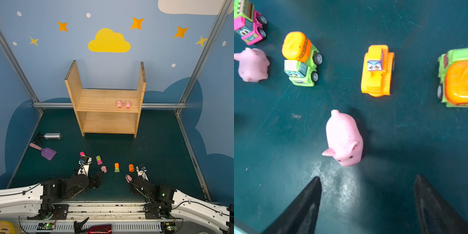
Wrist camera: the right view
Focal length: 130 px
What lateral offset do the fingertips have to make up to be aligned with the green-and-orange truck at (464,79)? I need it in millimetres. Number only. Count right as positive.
+71
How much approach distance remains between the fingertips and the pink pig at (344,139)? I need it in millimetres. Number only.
26
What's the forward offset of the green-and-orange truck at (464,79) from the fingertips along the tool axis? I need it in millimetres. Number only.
28
